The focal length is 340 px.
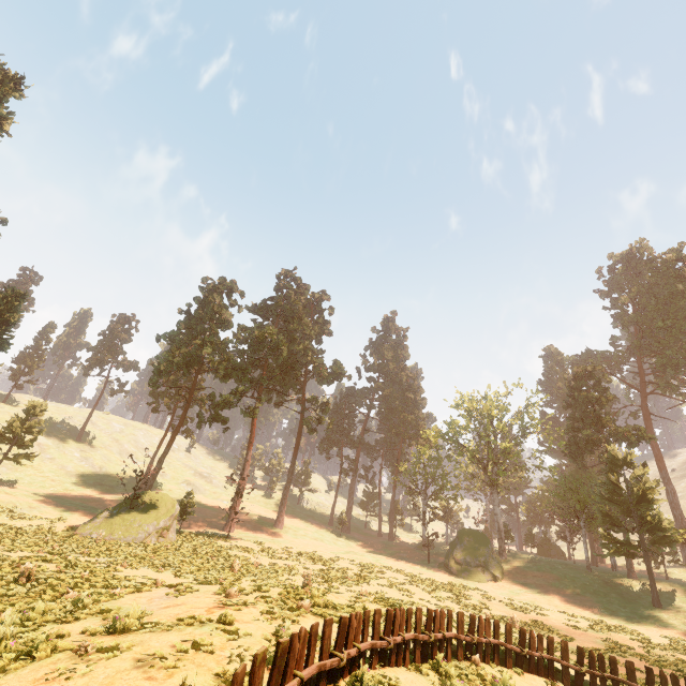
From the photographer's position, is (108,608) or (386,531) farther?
(386,531)

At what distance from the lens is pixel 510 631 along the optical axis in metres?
12.5

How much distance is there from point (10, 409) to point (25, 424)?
29.7 meters

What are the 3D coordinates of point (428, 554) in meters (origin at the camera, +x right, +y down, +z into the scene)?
(10.92, 27.14, 43.97)

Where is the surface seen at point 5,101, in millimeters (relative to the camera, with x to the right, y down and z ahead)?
(-29623, -21240, 30141)

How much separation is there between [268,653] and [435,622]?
648cm

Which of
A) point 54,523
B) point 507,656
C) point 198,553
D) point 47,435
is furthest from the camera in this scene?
point 47,435

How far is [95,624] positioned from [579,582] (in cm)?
4469

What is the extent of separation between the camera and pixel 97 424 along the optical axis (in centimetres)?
7138

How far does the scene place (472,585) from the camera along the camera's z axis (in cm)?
3256

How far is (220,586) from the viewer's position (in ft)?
41.3

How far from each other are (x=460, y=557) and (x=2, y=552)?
4075 cm

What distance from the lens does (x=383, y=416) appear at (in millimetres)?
64438

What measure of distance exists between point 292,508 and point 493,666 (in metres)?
56.8

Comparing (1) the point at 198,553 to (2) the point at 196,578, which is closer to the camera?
(2) the point at 196,578

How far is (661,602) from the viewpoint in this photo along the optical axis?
3181cm

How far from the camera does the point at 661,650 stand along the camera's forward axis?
69.2 ft

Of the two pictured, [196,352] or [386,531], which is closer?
[196,352]

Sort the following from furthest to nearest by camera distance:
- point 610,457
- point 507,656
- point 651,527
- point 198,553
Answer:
point 610,457
point 651,527
point 198,553
point 507,656

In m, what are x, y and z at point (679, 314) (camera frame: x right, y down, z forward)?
(49.93, -4.22, 50.97)

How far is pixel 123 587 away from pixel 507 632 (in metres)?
14.8

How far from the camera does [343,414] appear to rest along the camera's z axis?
213 ft

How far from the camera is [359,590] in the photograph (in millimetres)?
22859
